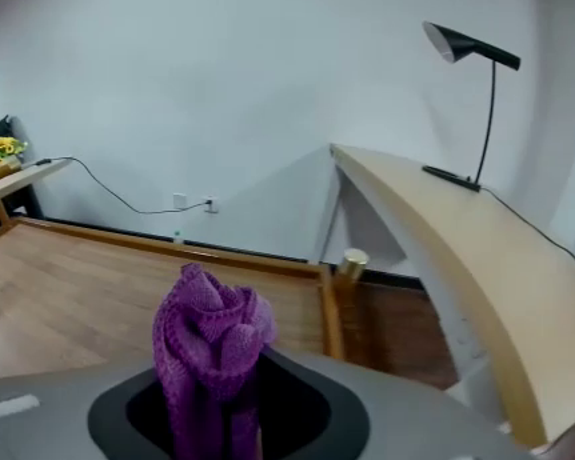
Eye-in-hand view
Input: How far is the brass knob at (x=351, y=262) located from the spot at pixel (x=50, y=254)? Answer in cm. Round it. Don't use digits.
Output: forty centimetres
Input: The spot at pixel (x=256, y=272) and the spot at pixel (x=82, y=168): distance? Answer in cm. Round it. Don't use digits.
Output: one hundred fifty-nine centimetres
Input: quick q: the brass knob at (x=351, y=262) under 9.3 centimetres from the cam? Write 1 for yes and 0 for no.
Output: 0
Input: Camera-to-spot at pixel (x=366, y=119) range? Answer in cm. Round it. Don't use digits.
Output: seventy-nine centimetres
Input: Work out which of the spot at pixel (x=355, y=272) and the spot at pixel (x=316, y=122) is closer to the camera.
Output: the spot at pixel (x=355, y=272)
Input: Distance of the spot at pixel (x=183, y=411) relative to the spot at pixel (x=355, y=272)? Answer in cm. Round it. Don't use digits.
Output: eighteen centimetres
